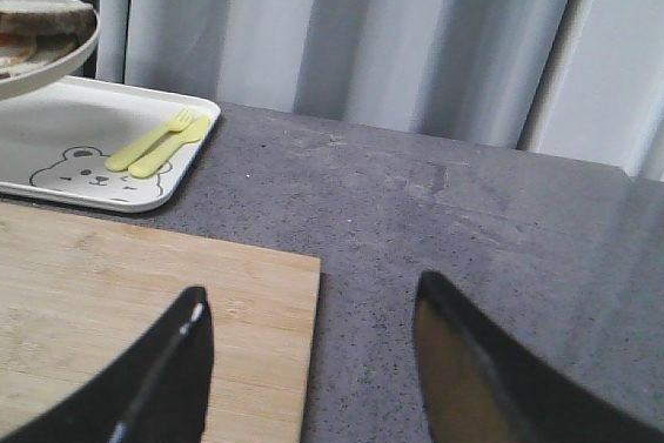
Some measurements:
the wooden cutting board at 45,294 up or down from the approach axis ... down
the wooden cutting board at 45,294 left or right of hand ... left
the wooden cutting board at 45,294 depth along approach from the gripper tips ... 22 cm
